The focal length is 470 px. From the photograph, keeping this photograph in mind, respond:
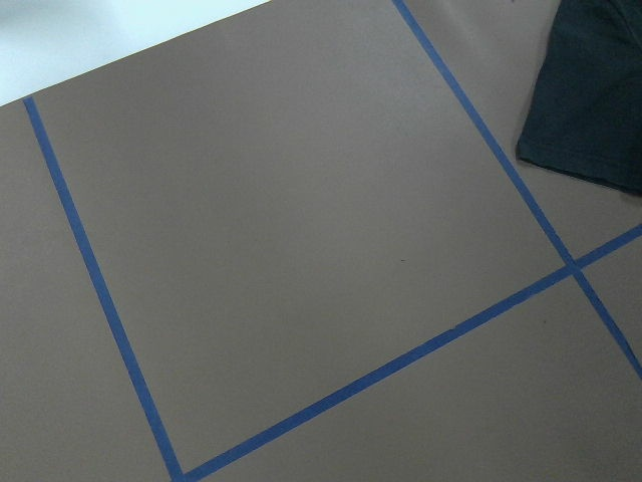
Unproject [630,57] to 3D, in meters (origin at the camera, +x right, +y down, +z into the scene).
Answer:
(0.340, -0.205, 0.511)

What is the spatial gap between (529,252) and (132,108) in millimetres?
416

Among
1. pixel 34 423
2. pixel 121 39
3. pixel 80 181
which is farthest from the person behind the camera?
pixel 121 39

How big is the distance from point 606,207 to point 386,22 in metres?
0.300

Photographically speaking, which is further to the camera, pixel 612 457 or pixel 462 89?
pixel 462 89

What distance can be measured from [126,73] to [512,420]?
498 mm

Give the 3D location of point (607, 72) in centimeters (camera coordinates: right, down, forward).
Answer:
(31.1, -18.6, 50.4)

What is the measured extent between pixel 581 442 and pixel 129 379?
39.5 cm

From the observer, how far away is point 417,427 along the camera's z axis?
0.402 meters

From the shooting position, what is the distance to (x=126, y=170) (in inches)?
17.81

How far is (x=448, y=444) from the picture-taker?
1.310ft

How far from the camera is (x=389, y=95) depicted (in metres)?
0.487

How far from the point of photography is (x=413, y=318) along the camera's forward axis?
426mm

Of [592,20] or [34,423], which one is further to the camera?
[592,20]

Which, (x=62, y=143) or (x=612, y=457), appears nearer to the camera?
(x=612, y=457)

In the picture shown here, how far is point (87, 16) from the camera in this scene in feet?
1.986

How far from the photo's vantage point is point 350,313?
42.5 centimetres

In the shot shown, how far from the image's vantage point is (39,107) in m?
0.466

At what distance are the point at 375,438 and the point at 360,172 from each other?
0.806ft

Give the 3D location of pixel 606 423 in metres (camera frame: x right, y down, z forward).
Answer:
(0.251, 0.158, 0.409)

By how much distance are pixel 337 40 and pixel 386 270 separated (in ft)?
0.840

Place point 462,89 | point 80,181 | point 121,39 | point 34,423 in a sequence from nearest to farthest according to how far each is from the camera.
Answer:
1. point 34,423
2. point 80,181
3. point 462,89
4. point 121,39

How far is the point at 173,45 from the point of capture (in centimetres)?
49.3
